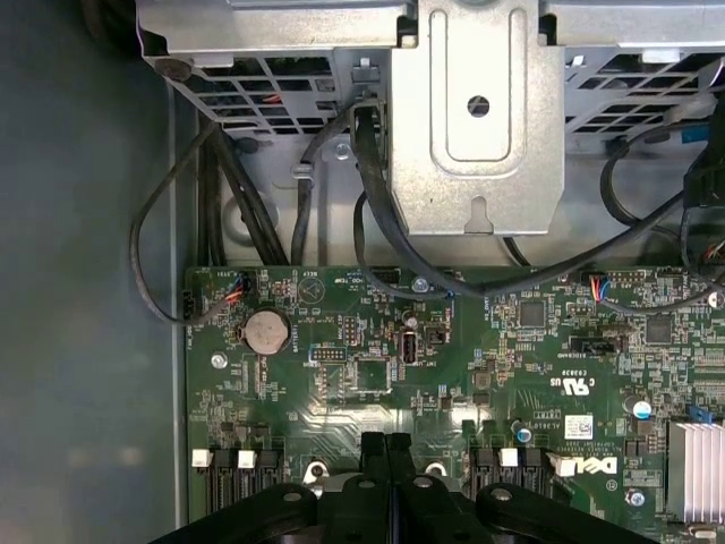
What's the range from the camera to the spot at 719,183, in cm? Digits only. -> 15
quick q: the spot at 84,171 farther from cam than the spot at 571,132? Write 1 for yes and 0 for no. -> 0
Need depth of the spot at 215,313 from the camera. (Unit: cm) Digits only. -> 20
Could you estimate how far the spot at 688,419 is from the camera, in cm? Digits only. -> 21
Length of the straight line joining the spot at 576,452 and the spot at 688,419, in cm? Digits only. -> 5
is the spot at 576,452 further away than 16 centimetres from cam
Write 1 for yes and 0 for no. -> 1
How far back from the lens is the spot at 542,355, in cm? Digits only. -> 21
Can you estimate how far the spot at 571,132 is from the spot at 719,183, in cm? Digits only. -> 7
